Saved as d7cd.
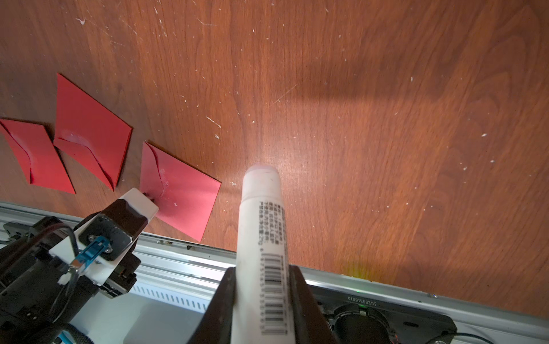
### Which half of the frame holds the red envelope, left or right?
Left.

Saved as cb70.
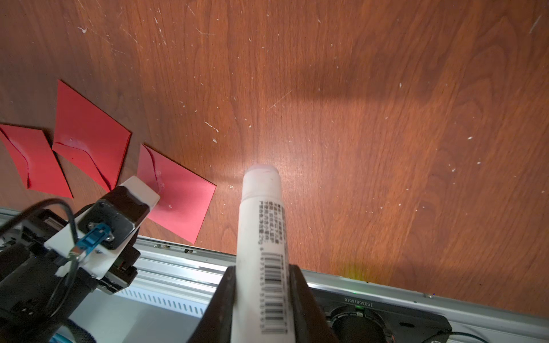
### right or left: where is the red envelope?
Left.

